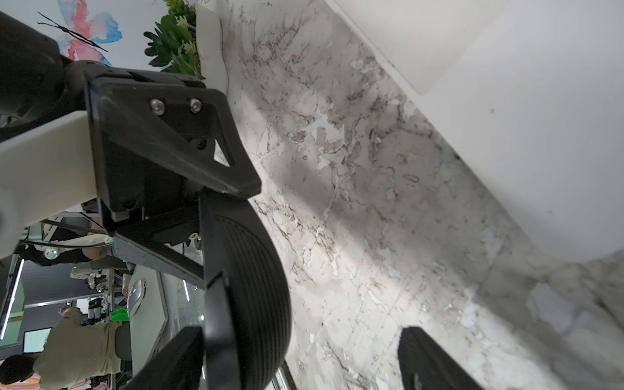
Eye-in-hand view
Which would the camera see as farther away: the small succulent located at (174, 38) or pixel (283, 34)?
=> the small succulent located at (174, 38)
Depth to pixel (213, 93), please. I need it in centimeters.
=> 14.6 cm
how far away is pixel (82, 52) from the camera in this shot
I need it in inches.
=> 19.1 in
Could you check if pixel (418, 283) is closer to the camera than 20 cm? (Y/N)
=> Y
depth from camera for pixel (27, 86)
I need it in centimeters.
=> 13.5 cm
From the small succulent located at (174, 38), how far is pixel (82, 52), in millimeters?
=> 322 mm
